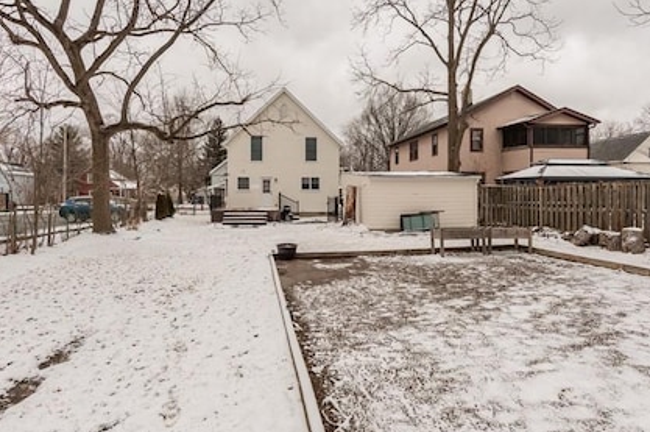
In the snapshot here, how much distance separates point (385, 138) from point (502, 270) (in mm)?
45669

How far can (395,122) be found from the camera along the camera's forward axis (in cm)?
5137

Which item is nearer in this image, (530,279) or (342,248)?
(530,279)

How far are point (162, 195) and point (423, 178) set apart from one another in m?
16.6

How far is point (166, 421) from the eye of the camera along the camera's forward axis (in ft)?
9.57

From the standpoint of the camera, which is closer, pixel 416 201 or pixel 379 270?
pixel 379 270

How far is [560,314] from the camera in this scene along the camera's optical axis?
533 cm

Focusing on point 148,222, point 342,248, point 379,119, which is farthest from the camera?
point 379,119

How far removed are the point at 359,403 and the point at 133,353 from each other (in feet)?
7.95

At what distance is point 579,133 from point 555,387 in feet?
84.9

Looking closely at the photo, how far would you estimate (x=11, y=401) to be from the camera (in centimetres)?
319

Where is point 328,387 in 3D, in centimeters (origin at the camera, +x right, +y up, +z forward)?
(2, -139, 341)

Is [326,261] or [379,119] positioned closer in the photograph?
[326,261]

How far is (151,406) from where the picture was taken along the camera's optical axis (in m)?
3.13

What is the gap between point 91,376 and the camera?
361cm

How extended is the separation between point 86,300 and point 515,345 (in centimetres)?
580

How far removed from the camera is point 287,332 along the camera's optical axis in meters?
4.61

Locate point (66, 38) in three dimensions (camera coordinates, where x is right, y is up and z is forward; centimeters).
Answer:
(-876, 603, 1337)

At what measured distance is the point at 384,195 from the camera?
16.9 meters

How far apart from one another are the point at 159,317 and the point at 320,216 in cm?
2208

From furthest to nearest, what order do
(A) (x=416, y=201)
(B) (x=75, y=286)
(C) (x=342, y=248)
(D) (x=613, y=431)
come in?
1. (A) (x=416, y=201)
2. (C) (x=342, y=248)
3. (B) (x=75, y=286)
4. (D) (x=613, y=431)

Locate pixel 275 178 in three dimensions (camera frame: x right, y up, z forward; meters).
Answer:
(-3.27, 2.48, 26.50)

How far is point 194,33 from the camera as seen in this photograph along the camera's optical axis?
14.7 meters
